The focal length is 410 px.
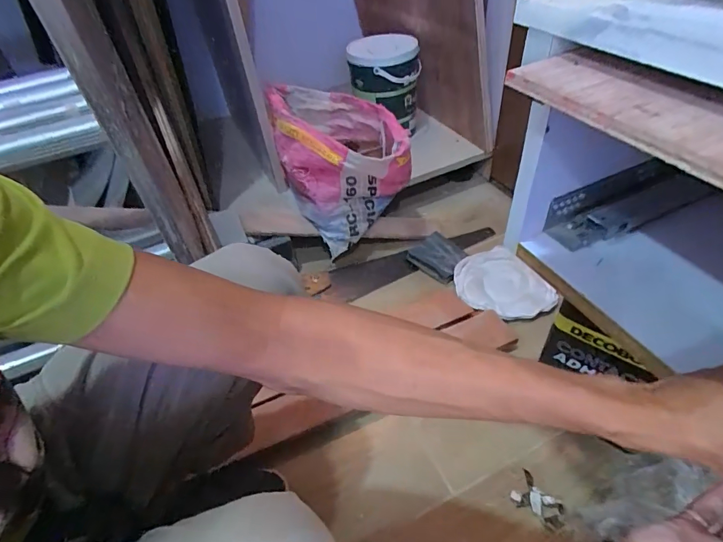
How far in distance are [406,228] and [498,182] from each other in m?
0.347

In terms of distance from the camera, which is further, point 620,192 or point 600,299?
point 620,192

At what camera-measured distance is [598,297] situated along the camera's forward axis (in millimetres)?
423

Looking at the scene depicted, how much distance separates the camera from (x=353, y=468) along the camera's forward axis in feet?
2.003

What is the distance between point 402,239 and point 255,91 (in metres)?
0.450

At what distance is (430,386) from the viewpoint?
0.922 feet

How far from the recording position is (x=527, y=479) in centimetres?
57.8

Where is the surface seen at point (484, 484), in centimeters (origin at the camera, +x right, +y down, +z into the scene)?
(17.4, 30.2, 58.2)

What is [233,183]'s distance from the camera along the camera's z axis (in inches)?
40.40

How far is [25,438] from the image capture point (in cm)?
23.4

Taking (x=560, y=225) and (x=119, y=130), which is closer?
(x=119, y=130)

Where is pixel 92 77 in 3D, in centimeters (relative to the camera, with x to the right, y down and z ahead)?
(-24.3, -17.5, 37.2)

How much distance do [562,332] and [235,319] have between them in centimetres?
43.9

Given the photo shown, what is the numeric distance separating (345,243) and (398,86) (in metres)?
0.465

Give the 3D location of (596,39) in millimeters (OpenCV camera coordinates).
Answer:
(156, -153, 272)

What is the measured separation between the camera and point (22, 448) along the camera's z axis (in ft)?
0.762

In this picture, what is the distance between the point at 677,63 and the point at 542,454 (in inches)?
21.20

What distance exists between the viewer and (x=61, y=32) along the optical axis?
34.4 cm

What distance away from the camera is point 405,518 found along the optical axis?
56.2 cm

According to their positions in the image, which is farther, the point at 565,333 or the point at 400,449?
the point at 400,449

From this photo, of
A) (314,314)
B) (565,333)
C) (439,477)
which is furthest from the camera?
(439,477)

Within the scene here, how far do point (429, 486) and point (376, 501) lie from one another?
7.9 cm

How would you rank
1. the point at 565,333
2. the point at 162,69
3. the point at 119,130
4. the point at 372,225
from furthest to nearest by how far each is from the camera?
the point at 372,225 > the point at 162,69 > the point at 565,333 > the point at 119,130
